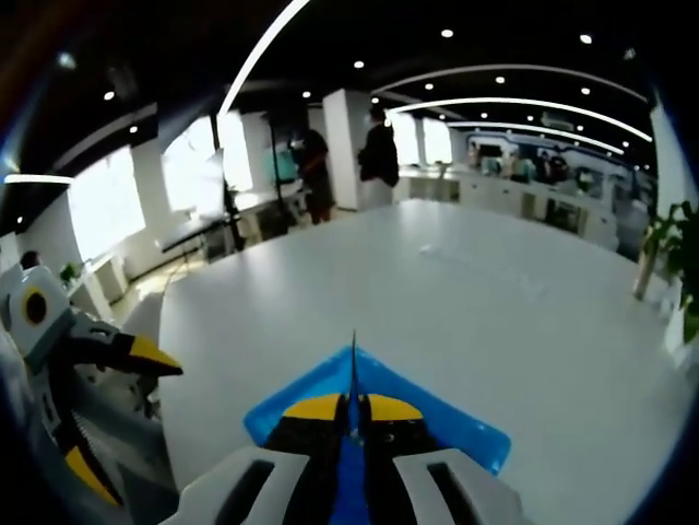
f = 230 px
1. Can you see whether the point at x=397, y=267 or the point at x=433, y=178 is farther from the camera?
the point at x=433, y=178
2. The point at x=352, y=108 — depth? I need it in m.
roughly 3.00m
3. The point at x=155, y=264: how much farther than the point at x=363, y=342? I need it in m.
roughly 2.73m
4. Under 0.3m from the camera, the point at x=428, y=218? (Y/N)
N
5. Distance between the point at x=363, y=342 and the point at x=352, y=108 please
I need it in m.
roughly 3.93m
